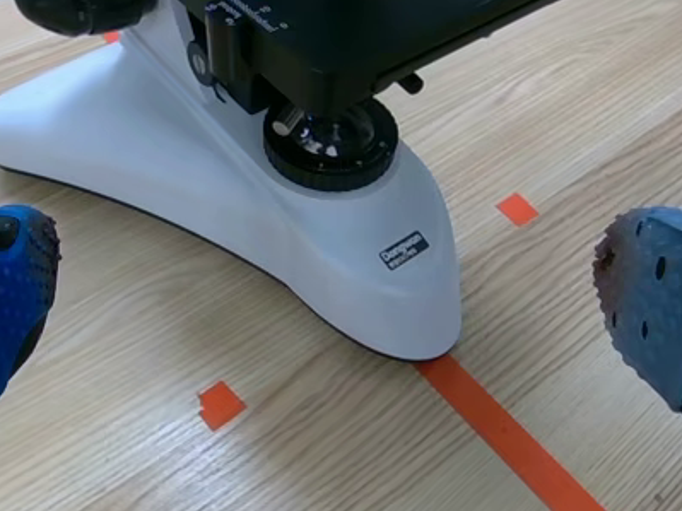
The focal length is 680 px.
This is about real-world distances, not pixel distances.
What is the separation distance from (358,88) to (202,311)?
180 millimetres

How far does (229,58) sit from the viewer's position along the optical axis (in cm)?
22.6

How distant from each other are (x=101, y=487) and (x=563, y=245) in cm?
28.3

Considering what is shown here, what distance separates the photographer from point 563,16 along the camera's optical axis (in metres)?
0.553

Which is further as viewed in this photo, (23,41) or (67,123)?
(23,41)

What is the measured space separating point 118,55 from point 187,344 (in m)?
0.176

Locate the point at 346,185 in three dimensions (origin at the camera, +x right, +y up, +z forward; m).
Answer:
(0.002, 0.032, 0.312)

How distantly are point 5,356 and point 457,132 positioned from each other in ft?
1.291

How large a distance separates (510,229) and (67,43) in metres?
0.344

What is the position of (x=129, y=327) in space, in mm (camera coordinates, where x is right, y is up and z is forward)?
(-110, -37, 342)

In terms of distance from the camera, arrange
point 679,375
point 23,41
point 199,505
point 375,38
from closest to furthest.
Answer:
point 679,375
point 375,38
point 199,505
point 23,41

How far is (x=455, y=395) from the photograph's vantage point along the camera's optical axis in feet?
1.112

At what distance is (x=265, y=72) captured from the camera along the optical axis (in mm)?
225

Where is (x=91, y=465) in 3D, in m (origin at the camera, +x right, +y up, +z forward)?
(-0.114, -0.096, 0.297)

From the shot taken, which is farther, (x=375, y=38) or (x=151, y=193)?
(x=151, y=193)

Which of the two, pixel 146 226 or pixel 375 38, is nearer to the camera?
pixel 375 38

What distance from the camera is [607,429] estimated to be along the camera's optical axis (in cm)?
33.6

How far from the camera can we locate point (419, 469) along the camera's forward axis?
0.314 m

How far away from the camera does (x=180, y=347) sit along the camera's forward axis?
13.32 inches

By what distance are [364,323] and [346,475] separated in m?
0.069

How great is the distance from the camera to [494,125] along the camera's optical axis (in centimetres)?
46.5

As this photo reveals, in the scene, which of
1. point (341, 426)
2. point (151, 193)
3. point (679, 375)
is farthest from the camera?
point (151, 193)

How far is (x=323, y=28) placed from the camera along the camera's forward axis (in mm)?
217
